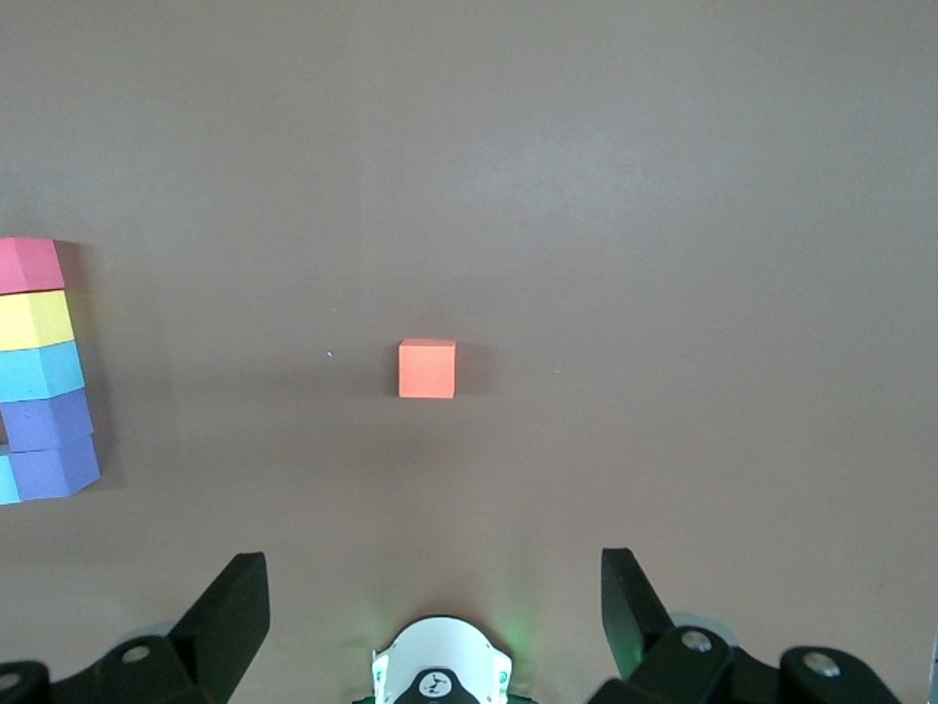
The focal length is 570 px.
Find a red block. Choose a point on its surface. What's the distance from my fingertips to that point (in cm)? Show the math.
Where the fingertips would meet: pixel (435, 560), depth ≈ 16.4 cm
Red block: pixel (31, 270), depth ≈ 64.0 cm
Forward = object depth − fingertip depth = 64.0 − 16.4 = 47.6 cm
Right of the fingertips ≈ -49.2 cm
Down from the fingertips ≈ -15.5 cm
Straight-line distance = √(forward² + right² + down²) = √(47.6² + (-49.2)² + (-15.5)²) = 70.2 cm
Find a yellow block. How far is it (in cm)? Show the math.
Position in the image: (34, 319)
Opposite edges: (32, 294), (37, 346)
Apparent span = √((37 − 32)² + (346 − 294)²) = 52 px
Real span ≈ 6.0 cm
Depth = focal length × real span / apparent span = 570 × 6.0 / 52 = 65.8 cm
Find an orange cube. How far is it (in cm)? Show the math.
Position in the image: (428, 360)
Opposite edges: (427, 339), (427, 398)
Apparent span = 398 − 339 = 59 px
Real span ≈ 6.7 cm
Depth = focal length × real span / apparent span = 570 × 6.7 / 59 = 64.7 cm
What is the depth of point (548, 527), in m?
0.740
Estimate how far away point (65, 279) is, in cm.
68.5
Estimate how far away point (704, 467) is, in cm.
72.4
